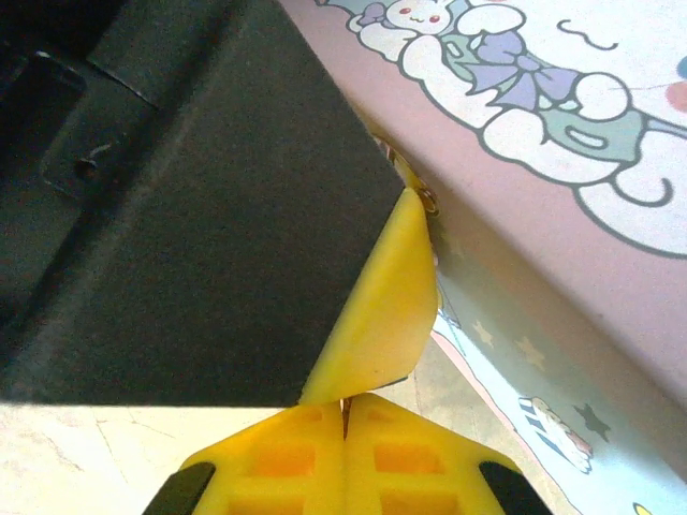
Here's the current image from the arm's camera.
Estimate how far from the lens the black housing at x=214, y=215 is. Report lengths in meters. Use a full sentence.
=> In camera coordinates, the black housing at x=214, y=215 has a depth of 0.051 meters.
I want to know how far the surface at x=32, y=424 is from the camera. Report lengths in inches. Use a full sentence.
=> In camera coordinates, the surface at x=32, y=424 has a depth of 6.3 inches.
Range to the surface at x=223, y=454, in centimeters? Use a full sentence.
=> The surface at x=223, y=454 has a depth from the camera of 6.8 centimeters.
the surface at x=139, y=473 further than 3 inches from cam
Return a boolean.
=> True
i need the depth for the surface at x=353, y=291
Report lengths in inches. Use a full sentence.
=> Measured from the camera, the surface at x=353, y=291 is 2.4 inches away.
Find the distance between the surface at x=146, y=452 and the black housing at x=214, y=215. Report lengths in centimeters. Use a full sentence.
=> In the real scene, the surface at x=146, y=452 and the black housing at x=214, y=215 are separated by 14.3 centimeters, point to point.
